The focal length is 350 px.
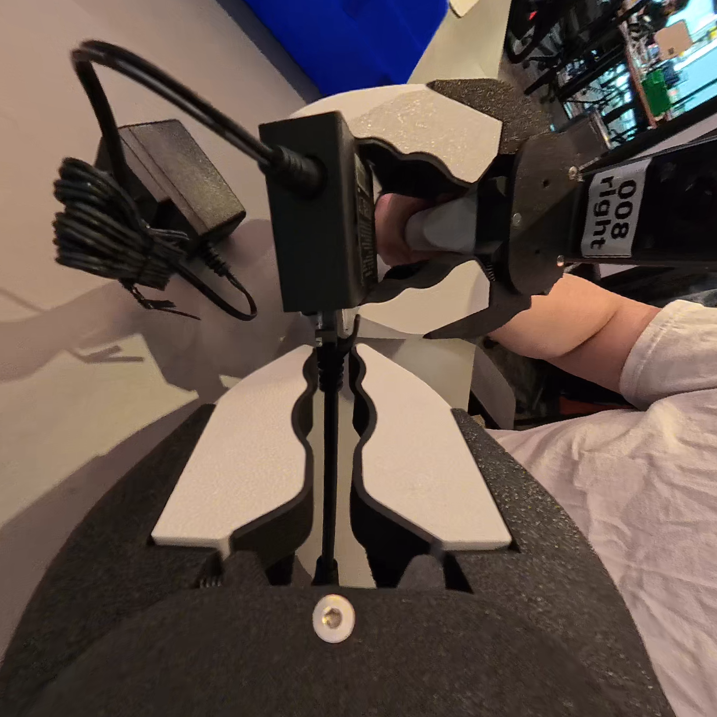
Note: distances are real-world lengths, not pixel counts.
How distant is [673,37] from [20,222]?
5.76m

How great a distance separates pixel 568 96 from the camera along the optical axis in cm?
430.0

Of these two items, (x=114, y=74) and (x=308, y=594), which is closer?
(x=308, y=594)

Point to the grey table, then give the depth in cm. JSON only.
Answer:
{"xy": [7, 132], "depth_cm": 13.9}

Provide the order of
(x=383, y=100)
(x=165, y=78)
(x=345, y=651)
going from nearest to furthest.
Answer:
1. (x=345, y=651)
2. (x=165, y=78)
3. (x=383, y=100)

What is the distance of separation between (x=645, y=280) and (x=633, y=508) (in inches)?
21.53

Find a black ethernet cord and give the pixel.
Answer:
[329, 451]

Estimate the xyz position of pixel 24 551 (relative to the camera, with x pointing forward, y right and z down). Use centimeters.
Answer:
(11.2, -11.6, 6.7)

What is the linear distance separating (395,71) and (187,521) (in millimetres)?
311

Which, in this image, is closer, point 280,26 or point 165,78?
point 165,78

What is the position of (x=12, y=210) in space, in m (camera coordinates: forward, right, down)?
(0.134, -0.138, -0.058)

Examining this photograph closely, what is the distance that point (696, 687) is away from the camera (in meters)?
0.21

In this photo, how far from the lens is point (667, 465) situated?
292mm

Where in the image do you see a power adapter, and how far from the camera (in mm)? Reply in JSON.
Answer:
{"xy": [180, 178], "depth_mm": 148}

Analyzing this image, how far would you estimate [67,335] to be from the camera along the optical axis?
13.6 centimetres

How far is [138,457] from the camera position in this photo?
0.467ft

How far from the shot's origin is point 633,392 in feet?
1.26

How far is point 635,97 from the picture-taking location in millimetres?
3610

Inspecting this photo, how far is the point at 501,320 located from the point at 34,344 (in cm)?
20.6

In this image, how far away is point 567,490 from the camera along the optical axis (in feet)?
1.02

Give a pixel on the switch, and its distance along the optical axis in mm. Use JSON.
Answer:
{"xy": [312, 223], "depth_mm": 105}

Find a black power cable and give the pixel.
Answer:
(171, 86)
